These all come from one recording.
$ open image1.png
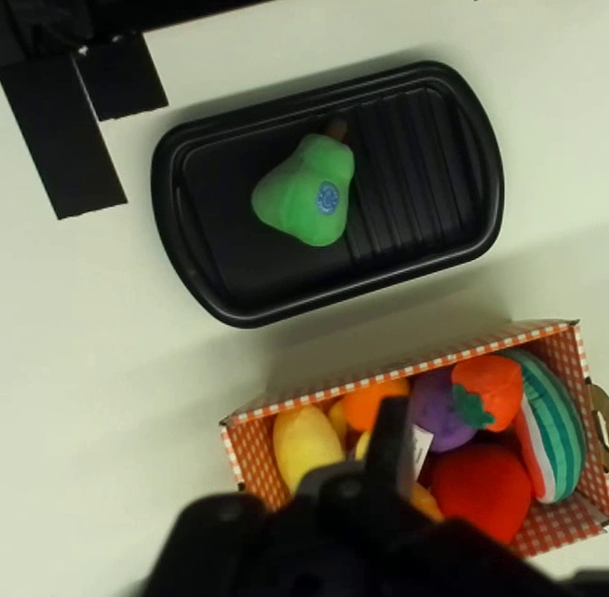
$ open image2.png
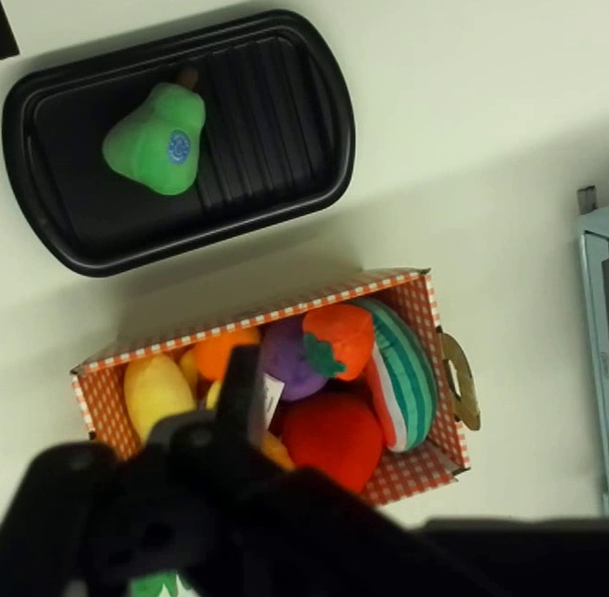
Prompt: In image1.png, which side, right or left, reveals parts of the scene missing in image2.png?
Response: left

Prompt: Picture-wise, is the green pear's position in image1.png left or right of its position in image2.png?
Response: right

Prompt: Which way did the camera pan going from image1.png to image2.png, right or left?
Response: right

